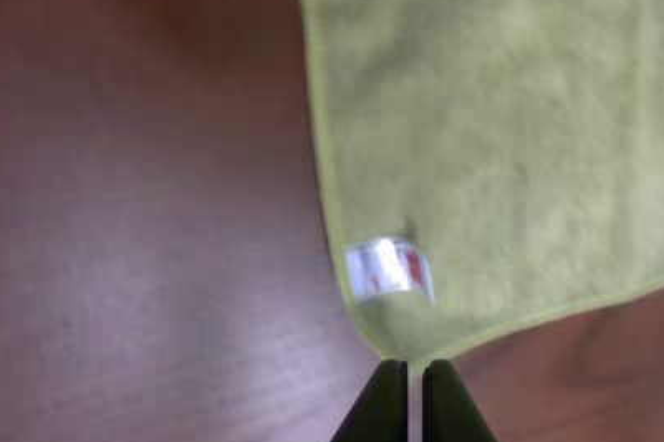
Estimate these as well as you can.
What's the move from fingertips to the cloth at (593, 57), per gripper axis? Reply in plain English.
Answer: The move is 7.8 cm to the right, 2.5 cm up and 15.9 cm forward.
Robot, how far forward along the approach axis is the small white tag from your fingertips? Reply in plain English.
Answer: 11.5 cm from the fingertips.
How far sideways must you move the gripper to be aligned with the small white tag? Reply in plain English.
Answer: Best guess: 0.9 cm to the left.
